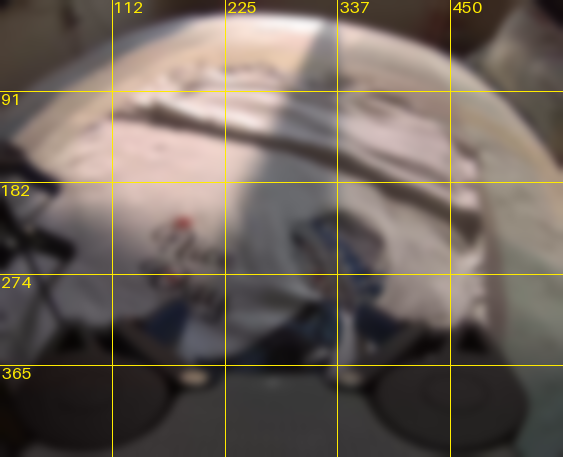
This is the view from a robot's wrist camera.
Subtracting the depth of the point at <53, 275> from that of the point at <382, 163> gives 57 mm.
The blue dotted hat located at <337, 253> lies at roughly 163 mm from the camera.
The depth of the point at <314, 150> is 215 mm.
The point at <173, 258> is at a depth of 160 mm.
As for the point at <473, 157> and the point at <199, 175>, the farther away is the point at <473, 157>.
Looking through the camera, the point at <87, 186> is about 201 mm away.
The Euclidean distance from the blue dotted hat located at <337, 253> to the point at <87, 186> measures 228 mm.
